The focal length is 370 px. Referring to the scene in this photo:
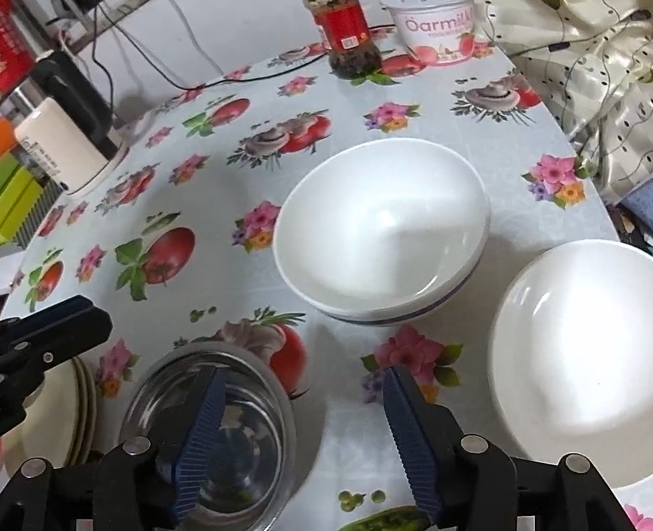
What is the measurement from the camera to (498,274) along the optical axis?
0.697ft

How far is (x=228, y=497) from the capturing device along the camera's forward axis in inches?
7.07

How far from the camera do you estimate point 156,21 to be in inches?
22.18

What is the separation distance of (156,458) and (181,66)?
2.617 ft

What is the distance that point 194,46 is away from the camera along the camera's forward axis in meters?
0.618

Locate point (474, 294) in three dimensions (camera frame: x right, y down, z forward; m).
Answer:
(0.091, 0.017, 0.211)

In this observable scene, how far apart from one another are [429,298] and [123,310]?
0.948 feet

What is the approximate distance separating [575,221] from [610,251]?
0.087 m

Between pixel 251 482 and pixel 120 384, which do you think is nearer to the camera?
pixel 251 482

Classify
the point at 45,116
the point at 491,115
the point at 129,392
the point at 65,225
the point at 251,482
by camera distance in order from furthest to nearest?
the point at 65,225, the point at 45,116, the point at 491,115, the point at 129,392, the point at 251,482

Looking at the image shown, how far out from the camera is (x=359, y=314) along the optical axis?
152 mm

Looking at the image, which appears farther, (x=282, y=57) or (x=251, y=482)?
(x=282, y=57)

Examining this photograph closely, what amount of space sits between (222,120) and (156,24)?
0.365 m

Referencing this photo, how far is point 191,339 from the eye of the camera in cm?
26.3

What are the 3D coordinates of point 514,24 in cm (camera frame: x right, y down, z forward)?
(28.9, -36.2, 41.3)

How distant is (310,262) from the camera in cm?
19.6

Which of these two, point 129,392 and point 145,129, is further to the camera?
point 145,129

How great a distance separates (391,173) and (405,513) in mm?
186

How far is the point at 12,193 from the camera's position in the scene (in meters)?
0.518

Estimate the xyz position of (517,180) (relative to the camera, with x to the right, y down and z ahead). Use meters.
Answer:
(0.145, -0.065, 0.246)

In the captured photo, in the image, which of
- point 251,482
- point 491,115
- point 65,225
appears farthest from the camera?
point 65,225

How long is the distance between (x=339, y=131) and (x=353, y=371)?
24.2 centimetres

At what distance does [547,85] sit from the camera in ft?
1.361
